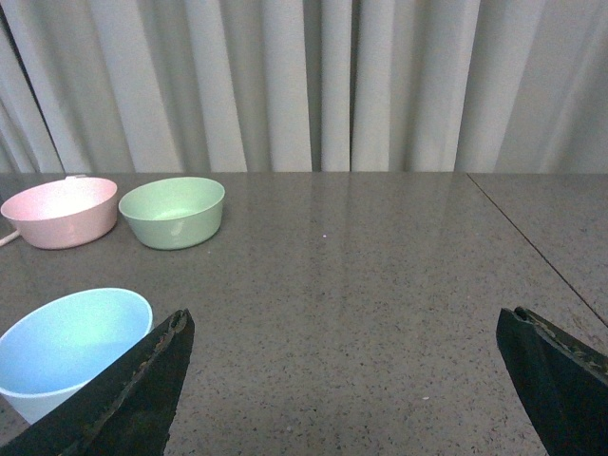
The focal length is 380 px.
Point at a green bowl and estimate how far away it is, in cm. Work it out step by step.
Position in the image: (180, 218)
Edge pixels: (124, 217), (222, 210)
Span in pixels = √((222 − 124)² + (217 − 210)²) = 98 px
Real span ≈ 10.2 cm
Depth = focal length × real span / span in pixels = 380 × 10.2 / 98 = 39.6 cm
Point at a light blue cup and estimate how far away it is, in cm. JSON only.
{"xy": [62, 344], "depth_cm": 23.3}
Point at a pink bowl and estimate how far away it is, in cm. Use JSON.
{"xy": [72, 199], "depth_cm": 48.4}
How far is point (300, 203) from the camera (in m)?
0.524
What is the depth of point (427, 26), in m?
0.535
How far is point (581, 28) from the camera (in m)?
0.537
